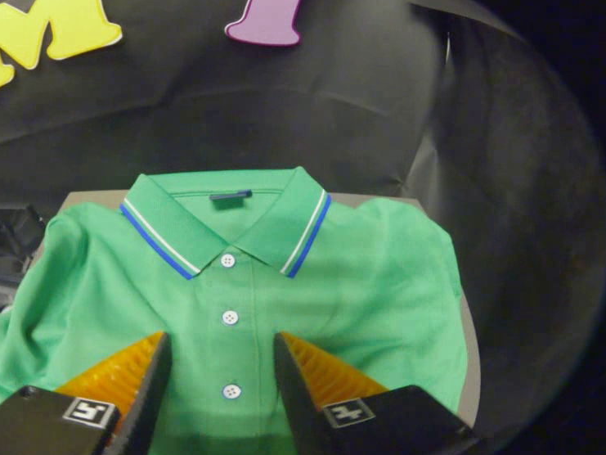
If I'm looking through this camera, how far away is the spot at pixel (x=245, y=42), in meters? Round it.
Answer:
Close to 0.36 m.
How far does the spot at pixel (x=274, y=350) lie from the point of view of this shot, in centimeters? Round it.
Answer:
Close to 13 cm.
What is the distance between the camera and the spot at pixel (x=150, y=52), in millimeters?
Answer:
313 mm from the camera.
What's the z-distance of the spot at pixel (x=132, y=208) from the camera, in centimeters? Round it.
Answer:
About 16 cm from the camera.
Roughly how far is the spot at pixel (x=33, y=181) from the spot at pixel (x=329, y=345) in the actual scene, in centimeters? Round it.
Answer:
Estimated: 78 cm.
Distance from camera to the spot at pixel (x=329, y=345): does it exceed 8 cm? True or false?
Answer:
True.
